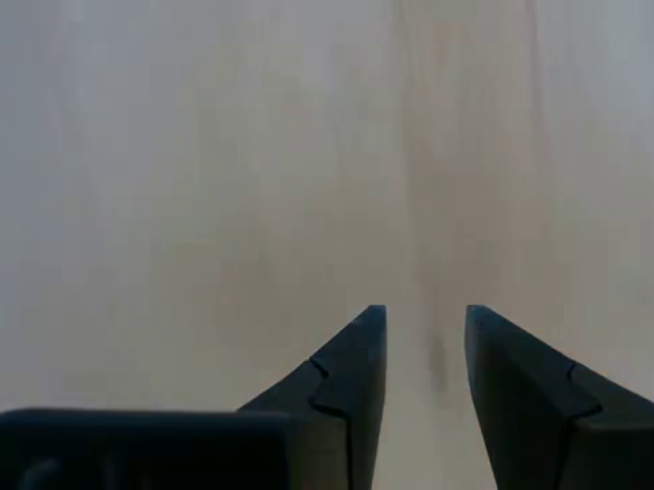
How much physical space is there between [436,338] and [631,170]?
0.093 m

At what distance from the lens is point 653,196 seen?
0.148m

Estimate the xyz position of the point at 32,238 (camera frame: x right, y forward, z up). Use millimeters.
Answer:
(-91, 146, 2)

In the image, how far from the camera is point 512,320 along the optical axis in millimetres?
150

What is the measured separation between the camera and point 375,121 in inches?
5.71

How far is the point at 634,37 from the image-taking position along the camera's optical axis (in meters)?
0.144

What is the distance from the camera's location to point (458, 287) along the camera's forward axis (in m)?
0.149

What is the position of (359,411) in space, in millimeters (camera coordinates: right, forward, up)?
(5, 70, -27)

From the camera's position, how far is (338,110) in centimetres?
14.5

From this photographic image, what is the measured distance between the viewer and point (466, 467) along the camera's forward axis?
154 mm

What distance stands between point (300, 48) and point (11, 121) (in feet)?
0.298

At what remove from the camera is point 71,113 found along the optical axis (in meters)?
0.144

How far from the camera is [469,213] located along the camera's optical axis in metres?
0.148

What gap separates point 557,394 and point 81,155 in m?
0.147

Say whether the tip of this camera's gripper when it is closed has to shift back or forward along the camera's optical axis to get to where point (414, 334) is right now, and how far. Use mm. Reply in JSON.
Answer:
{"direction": "forward", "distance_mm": 42}

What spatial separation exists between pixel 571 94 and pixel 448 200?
5.7 cm

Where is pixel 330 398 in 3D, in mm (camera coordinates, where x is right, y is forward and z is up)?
(1, 62, -22)

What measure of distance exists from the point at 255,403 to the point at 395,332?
9.5cm

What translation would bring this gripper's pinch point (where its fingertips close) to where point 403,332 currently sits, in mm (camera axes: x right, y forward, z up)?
(5, 42, -10)

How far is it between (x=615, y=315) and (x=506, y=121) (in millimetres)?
81

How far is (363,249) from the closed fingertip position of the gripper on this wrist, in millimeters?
45

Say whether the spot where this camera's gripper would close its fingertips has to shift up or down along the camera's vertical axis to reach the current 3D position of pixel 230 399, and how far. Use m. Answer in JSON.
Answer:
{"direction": "down", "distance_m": 0.032}
